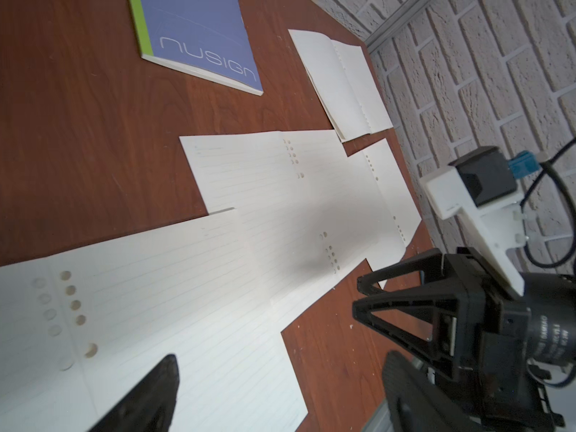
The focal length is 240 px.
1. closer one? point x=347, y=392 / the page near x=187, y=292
The nearer one is the page near x=187, y=292.
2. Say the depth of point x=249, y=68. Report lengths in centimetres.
Approximately 31.5 centimetres.
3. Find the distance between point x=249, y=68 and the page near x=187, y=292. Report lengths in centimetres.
About 26.8 centimetres.
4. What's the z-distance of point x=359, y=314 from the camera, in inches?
I'd say 8.0 inches.
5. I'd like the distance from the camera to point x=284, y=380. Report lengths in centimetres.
It's about 23.4 centimetres away.
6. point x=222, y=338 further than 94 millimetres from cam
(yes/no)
yes
